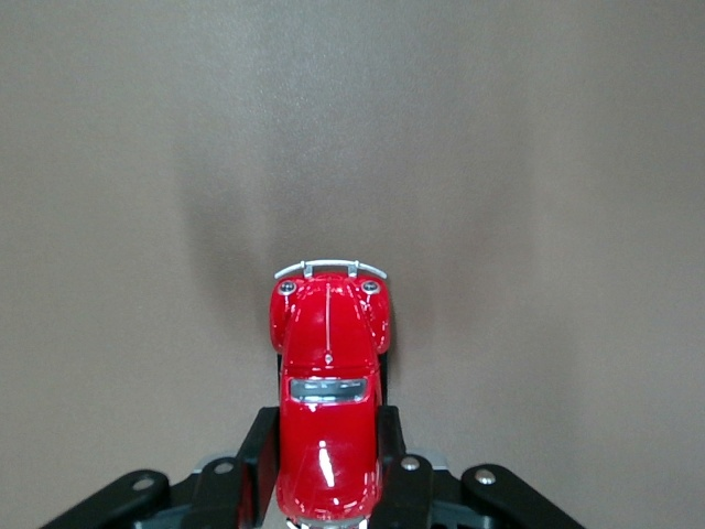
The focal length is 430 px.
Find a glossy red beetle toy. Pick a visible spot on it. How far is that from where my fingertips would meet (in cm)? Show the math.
Where the fingertips would meet: at (329, 430), depth ≈ 16.4 cm
Glossy red beetle toy: at (328, 314), depth ≈ 14.6 cm
Forward = object depth − fingertip depth = 14.6 − 16.4 = -1.8 cm
Right of the fingertips ≈ 0.1 cm
Down from the fingertips ≈ -4.7 cm
Total distance = √(forward² + right² + down²) = √((-1.8)² + 0.1² + (-4.7)²) = 5.0 cm
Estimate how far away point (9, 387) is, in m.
0.178
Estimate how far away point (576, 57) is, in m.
0.164
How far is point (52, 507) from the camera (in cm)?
18.4
